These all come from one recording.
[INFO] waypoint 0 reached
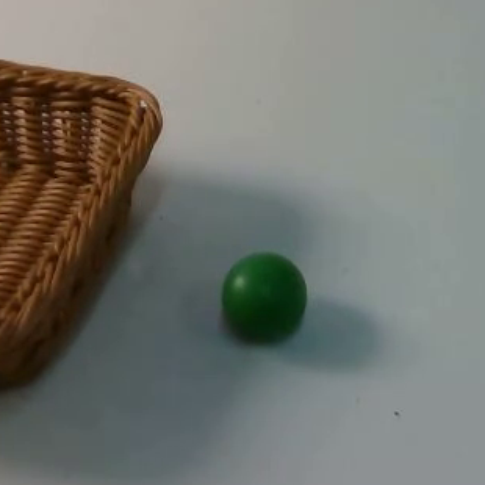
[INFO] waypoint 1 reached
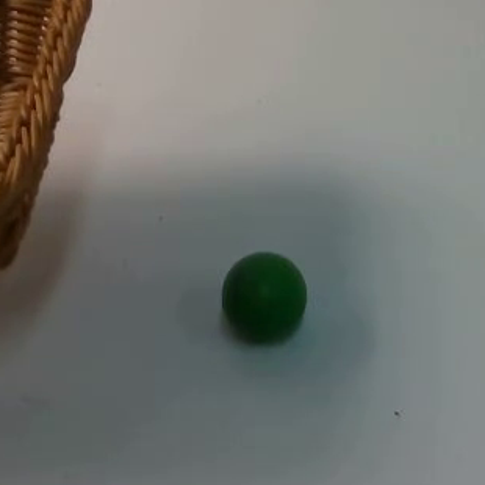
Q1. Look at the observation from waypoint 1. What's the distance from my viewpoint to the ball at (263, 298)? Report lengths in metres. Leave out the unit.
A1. 0.471

